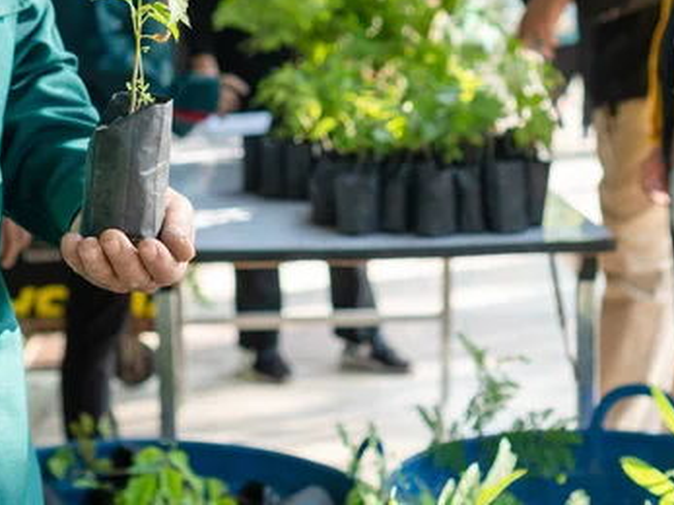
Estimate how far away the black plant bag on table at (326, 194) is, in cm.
260.7
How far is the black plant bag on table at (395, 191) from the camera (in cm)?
253.7
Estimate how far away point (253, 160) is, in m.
2.963
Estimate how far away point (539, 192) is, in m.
2.582
